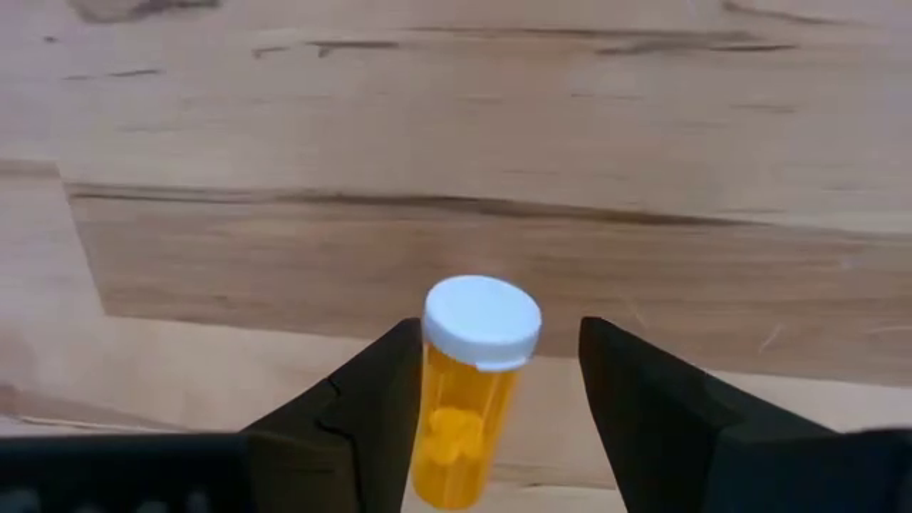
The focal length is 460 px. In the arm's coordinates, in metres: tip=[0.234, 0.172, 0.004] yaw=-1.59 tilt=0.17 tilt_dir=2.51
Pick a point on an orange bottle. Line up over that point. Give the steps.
Orange bottle: at (482, 315)
Spot straight below the gripper: (510, 299)
Gap right in the picture ~ -0.007 m
Gap up in the picture ~ 0.005 m, ignoring height (the point only appears below the landing spot because of the viewpoint)
Picture right, in the arm's axes = (cos(yaw), sin(yaw)) = (cos(-1.59), sin(-1.59)) = (-0.019, -1.000)
Picture up, in the arm's axes = (-sin(yaw), cos(yaw)) = (1.000, -0.019)
Move = gap right * picture right + gap up * picture up = -0.007 * (-0.019, -1.000) + 0.005 * (1.000, -0.019) = (0.005, 0.007) m
Goal = tip + move = (0.234, 0.172) + (0.005, 0.007) = (0.239, 0.179) m
Length of the move = sqrt(0.005**2 + 0.007**2) = 0.009 m
Lined up before the move (within 0.02 m)? 0.009 < 0.02, so yes
